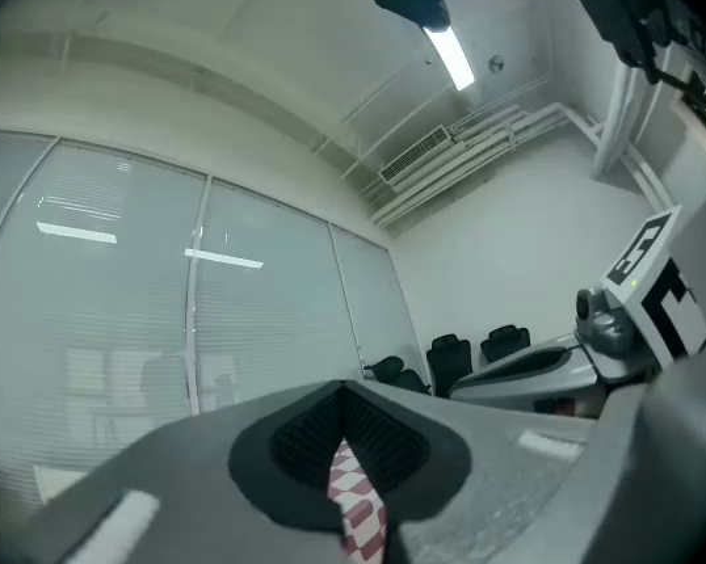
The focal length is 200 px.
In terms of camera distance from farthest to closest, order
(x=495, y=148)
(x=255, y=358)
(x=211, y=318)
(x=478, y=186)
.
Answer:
(x=478, y=186)
(x=495, y=148)
(x=255, y=358)
(x=211, y=318)

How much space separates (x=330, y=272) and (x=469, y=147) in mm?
2042

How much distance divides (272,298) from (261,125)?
2000mm

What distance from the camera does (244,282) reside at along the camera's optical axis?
97.5 cm

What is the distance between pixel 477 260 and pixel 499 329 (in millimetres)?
799

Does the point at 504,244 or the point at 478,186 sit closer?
the point at 504,244

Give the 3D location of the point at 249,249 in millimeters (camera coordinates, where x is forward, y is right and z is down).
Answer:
(1079, -612, -193)

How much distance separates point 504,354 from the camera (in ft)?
5.326

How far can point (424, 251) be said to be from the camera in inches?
97.46

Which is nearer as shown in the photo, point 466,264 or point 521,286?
point 521,286

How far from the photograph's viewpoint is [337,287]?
153.3cm

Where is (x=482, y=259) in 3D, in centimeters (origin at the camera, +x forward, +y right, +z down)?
(203.6, 146.5, -25.7)

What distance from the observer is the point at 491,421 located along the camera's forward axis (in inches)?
2.17

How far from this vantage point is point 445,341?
2064mm

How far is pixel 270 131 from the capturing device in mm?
1764

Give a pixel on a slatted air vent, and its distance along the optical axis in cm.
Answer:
(412, 155), 193.9 cm

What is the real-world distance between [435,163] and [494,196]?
2.790 ft

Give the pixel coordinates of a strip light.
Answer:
(449, 51)

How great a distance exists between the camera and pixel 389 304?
2012 mm
